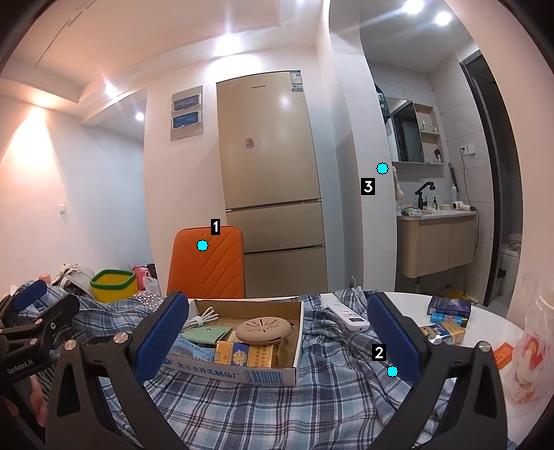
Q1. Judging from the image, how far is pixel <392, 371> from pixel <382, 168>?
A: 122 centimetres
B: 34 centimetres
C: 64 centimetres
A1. A

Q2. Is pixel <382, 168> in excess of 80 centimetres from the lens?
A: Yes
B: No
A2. A

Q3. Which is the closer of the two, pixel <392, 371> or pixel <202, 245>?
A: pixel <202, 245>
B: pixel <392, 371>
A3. B

